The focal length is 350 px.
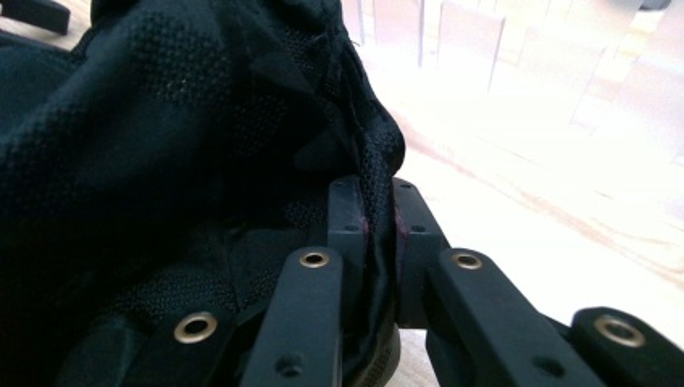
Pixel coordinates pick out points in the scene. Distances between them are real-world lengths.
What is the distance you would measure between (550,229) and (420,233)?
0.394ft

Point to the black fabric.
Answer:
(202, 162)

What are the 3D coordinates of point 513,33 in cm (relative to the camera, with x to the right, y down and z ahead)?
(8.2, -7.7, 16.7)

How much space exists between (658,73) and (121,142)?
188 millimetres

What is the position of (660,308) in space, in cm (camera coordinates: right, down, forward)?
(12.9, 4.7, 14.1)

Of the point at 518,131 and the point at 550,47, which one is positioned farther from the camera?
the point at 518,131

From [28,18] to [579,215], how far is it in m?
0.419

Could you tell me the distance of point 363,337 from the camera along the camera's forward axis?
0.250 ft

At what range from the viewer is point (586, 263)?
153 millimetres

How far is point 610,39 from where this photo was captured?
0.147 metres

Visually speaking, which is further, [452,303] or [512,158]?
[512,158]

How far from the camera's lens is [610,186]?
0.566 ft

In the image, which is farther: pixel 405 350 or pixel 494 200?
pixel 494 200

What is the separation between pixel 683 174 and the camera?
0.160 metres

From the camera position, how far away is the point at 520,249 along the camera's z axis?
159mm

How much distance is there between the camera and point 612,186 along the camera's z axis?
17.2cm

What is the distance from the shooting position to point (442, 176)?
18.4 cm

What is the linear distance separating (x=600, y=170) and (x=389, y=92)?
0.123m
